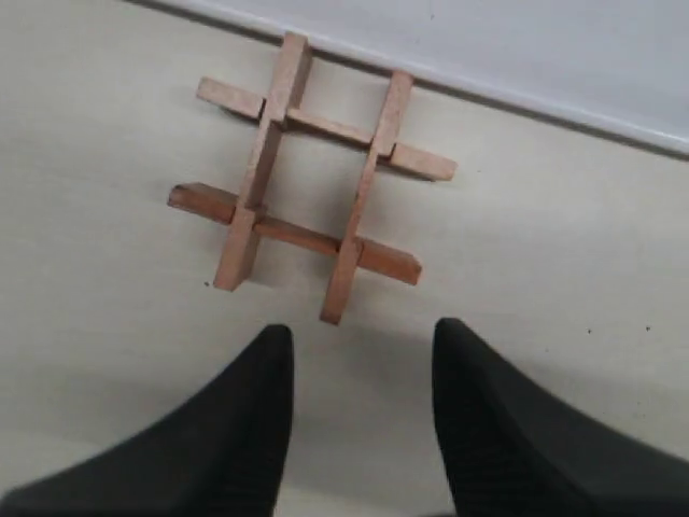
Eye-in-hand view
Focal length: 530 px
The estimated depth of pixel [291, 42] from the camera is 15.3 cm.
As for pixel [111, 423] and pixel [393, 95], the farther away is pixel [111, 423].
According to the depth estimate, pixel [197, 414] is 7.9 cm from the camera.
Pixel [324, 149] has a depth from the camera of 17.3 cm.
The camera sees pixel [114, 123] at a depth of 17.2 cm.
